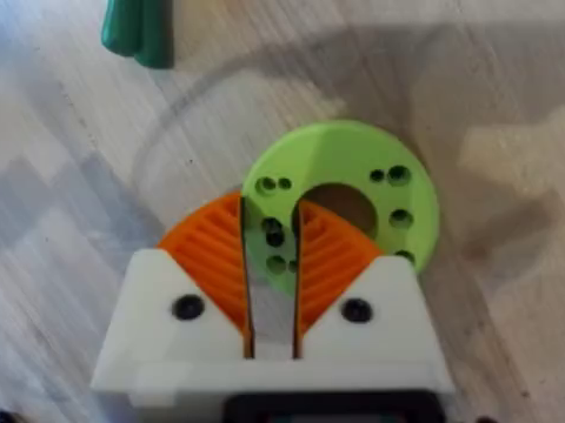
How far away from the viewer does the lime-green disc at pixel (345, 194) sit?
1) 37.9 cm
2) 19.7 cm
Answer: 2
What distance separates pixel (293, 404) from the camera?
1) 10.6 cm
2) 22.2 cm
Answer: 1
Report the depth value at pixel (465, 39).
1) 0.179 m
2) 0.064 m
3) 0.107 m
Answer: 1
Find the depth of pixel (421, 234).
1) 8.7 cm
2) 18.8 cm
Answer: 2
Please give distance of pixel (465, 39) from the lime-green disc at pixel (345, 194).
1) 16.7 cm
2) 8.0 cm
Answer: 2
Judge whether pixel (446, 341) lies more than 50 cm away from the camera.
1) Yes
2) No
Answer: 2
